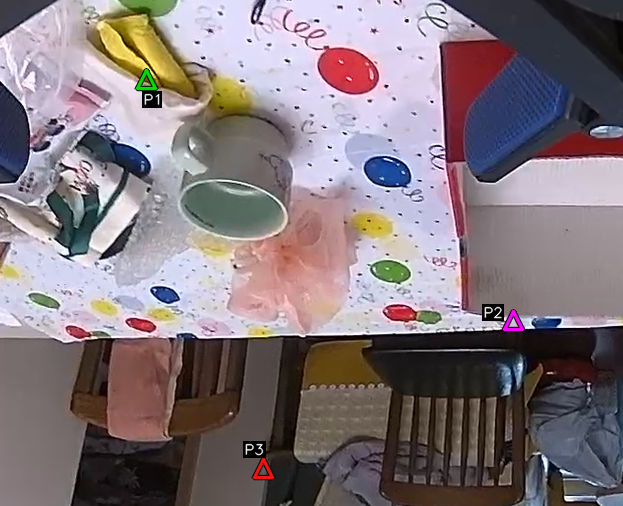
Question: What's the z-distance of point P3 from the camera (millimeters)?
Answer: 2364 mm

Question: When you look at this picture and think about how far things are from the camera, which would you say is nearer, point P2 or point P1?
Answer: point P1

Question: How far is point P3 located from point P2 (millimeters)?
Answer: 1744 mm

